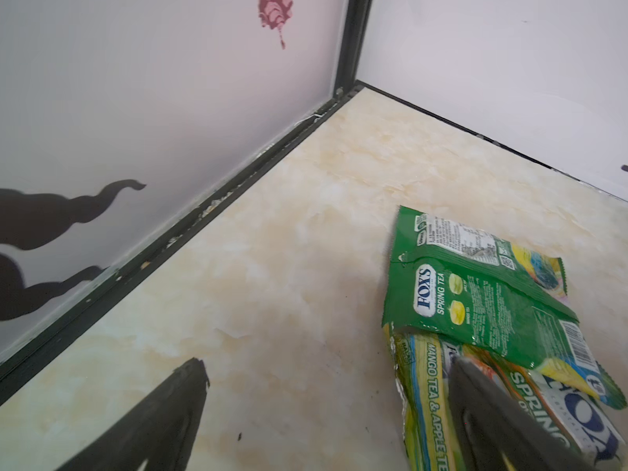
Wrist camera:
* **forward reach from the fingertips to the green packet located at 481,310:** 0.09 meters
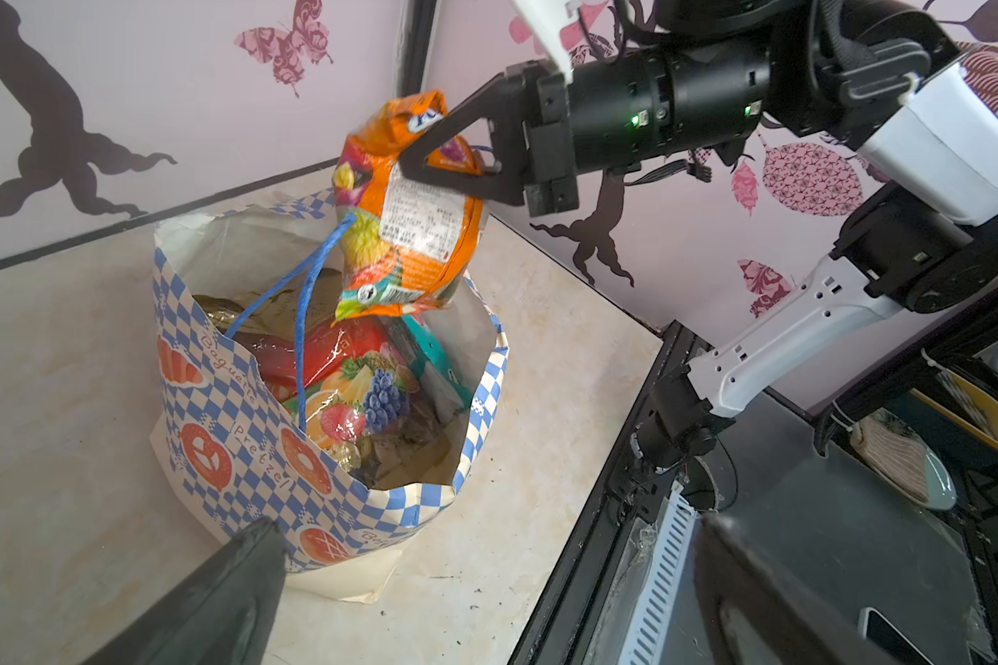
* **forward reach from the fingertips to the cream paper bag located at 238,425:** 0.15 meters
